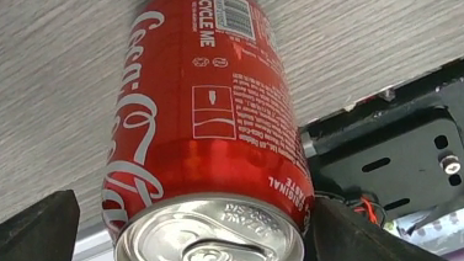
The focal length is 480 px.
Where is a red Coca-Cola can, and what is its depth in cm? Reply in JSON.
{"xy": [208, 193], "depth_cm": 11.9}
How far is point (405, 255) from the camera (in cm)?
9.5
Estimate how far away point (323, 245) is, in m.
0.135
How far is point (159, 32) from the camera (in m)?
0.170
